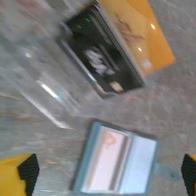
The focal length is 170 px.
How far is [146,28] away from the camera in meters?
0.152

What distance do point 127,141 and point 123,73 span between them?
0.488ft

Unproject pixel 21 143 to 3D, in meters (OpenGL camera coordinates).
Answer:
(-0.088, -0.053, -0.204)

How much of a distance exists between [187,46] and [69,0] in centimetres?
29.0

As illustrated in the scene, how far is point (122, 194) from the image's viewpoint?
29.7 centimetres

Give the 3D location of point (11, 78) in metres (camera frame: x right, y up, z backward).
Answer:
(-0.094, 0.022, -0.195)

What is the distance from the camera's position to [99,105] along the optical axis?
26.0 centimetres

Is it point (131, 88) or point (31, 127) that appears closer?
point (131, 88)

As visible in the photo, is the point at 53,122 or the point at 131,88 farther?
the point at 53,122

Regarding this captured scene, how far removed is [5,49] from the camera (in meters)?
0.190

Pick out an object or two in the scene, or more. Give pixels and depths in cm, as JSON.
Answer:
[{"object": "card holder", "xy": [119, 164], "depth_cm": 27.3}]

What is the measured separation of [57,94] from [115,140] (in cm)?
11.4

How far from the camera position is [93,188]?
247mm

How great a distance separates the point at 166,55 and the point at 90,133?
149 mm

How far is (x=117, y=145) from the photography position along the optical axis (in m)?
0.270

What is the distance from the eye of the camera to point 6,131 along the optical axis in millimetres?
195

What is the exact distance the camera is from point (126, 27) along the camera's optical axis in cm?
15.4

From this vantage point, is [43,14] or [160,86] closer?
[43,14]
